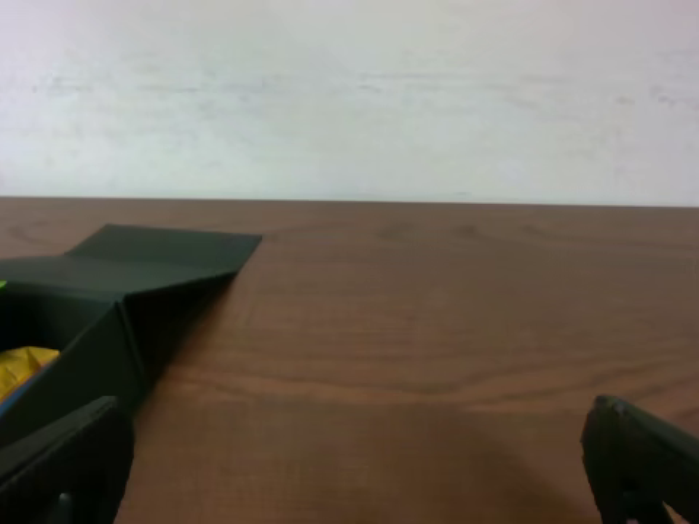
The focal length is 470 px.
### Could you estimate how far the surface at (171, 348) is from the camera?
0.373 m

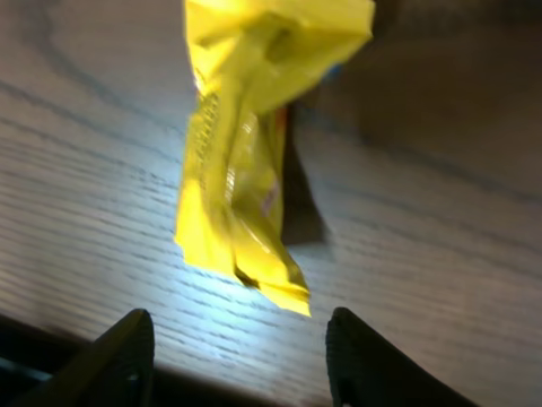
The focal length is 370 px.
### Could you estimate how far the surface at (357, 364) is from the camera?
0.070 m

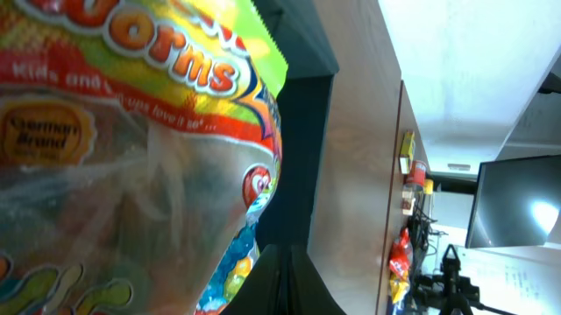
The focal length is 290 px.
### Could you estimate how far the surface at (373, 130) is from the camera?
0.632 m

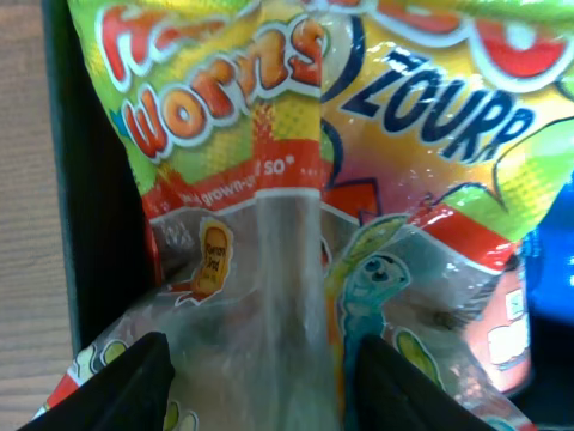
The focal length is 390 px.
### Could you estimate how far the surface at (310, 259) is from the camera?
0.073 m

